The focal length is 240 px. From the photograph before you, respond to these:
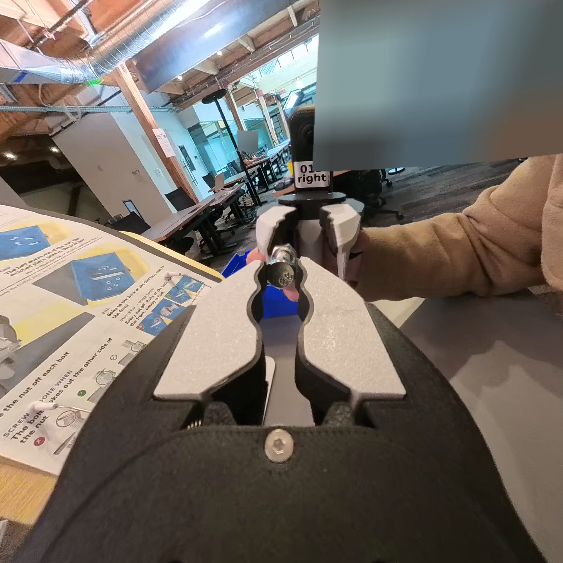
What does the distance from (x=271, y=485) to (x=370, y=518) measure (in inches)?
0.69

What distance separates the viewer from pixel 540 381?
0.28 m

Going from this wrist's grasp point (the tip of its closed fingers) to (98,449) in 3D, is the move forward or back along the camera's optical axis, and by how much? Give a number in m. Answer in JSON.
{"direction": "back", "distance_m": 0.091}

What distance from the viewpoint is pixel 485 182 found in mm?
2294

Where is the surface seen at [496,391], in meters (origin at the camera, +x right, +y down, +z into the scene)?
(0.264, 0.135, 0.290)

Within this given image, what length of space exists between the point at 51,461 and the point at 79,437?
0.23m

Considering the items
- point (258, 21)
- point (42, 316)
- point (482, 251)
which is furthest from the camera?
point (258, 21)

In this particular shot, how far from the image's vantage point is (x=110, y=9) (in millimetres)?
3076

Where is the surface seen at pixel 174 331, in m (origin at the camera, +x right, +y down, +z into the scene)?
(-0.036, 0.017, 0.081)

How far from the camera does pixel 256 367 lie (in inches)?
2.76

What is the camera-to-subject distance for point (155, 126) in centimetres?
389.9

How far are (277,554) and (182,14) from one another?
14.463ft

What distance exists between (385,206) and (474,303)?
8.738 feet

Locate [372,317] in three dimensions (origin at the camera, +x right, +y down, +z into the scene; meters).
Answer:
(0.034, 0.013, 0.087)

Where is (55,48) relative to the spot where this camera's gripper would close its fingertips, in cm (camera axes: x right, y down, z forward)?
(-312.0, -320.3, 311.5)

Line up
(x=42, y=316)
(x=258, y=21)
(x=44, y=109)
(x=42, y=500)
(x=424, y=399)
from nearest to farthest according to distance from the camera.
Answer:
1. (x=424, y=399)
2. (x=42, y=500)
3. (x=42, y=316)
4. (x=258, y=21)
5. (x=44, y=109)

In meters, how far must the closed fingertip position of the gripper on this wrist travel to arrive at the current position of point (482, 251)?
0.36

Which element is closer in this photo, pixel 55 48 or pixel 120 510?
pixel 120 510

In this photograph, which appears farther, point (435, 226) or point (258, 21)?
point (258, 21)

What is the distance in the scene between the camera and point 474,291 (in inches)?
15.24

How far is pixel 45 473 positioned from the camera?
0.617 ft

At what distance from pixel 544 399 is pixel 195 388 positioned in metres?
0.39

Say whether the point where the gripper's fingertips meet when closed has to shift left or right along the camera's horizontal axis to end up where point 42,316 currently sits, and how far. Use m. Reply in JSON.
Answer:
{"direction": "left", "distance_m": 0.268}

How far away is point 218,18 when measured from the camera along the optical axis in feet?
10.42

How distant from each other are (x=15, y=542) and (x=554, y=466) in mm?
2182

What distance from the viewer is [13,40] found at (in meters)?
3.16
